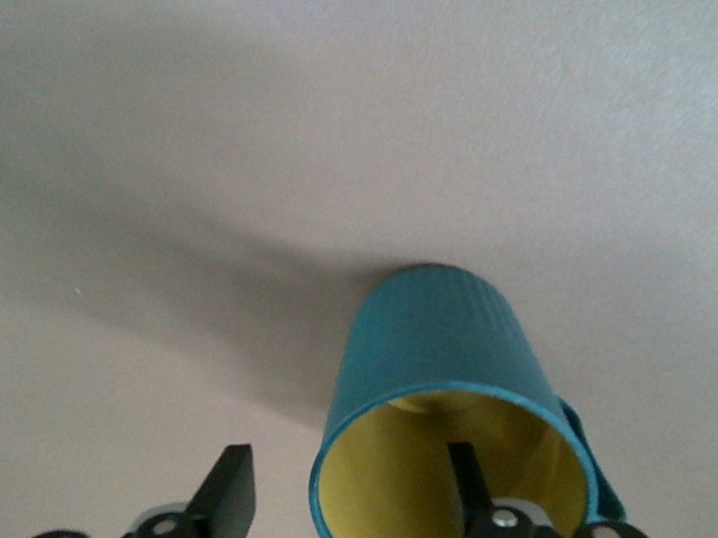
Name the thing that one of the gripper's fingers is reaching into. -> The blue mug with a yellow inside.
Could you tell me how far apart the surface at (359, 353) and the cup at (440, 336) really are? A rough figure will do. Tell me briefly. -> approx 31 millimeters
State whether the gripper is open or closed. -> The gripper is open.
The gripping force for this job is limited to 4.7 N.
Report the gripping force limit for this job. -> The gripping force limit is 4.7 N.
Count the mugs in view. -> There is one mug.
